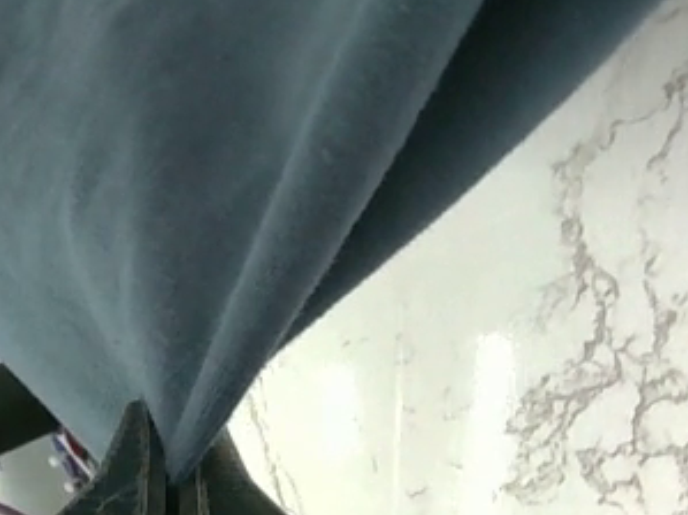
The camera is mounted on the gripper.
How distant is the point at (403, 86) from the point at (608, 5) in centimeters? No need to be exact. -> Approximately 6 cm
Would you say the point at (403, 86) or the point at (26, 277) is farther from the camera? -> The point at (26, 277)
From where this photo was taken, how far away is the point at (633, 95) in centimeters? No need to be exact. -> Approximately 22 cm
Which sits further from the lens, the point at (608, 5) or the point at (673, 302)? -> The point at (673, 302)
Of the point at (422, 306) and the point at (505, 42), which has the smaller depth? -> The point at (505, 42)
